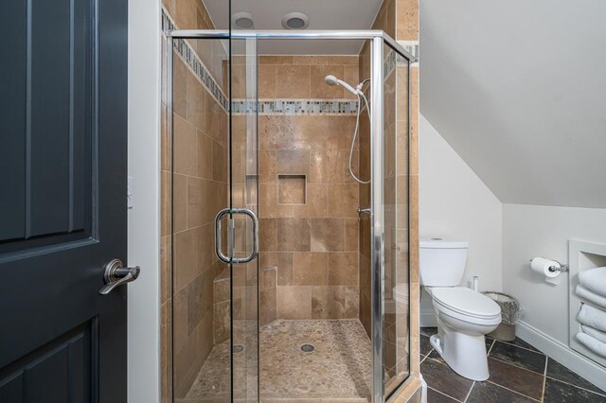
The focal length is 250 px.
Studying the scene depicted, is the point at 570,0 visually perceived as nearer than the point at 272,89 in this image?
Yes

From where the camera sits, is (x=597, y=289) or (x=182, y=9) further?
(x=597, y=289)

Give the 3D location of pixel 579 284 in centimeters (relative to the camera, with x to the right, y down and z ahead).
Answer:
(177, 53, 160)

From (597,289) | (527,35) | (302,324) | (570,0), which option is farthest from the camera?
(302,324)

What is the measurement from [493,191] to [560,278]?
2.60 feet

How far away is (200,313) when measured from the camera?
1.20 m

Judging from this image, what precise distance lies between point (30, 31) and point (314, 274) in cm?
214

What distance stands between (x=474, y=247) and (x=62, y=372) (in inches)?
106

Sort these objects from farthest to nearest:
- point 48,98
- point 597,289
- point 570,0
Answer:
point 597,289 → point 570,0 → point 48,98

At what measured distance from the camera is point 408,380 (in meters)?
1.41

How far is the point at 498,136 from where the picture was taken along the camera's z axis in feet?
5.77

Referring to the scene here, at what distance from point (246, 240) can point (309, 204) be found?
4.35ft

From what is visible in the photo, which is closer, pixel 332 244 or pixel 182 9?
pixel 182 9

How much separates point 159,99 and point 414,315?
1.68 m

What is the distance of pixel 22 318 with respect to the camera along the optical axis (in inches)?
19.2

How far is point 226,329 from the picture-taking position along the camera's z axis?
1032mm

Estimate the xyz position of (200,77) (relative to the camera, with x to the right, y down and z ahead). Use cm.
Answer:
(-50, -60, 121)

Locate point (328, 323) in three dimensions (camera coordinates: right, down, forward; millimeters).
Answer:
(219, 1062, 2184)

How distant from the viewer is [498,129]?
1712mm

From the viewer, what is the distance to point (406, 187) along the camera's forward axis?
1.47 m

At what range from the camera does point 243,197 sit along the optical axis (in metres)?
0.95

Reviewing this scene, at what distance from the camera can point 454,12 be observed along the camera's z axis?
4.63ft

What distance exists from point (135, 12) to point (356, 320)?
2.44m
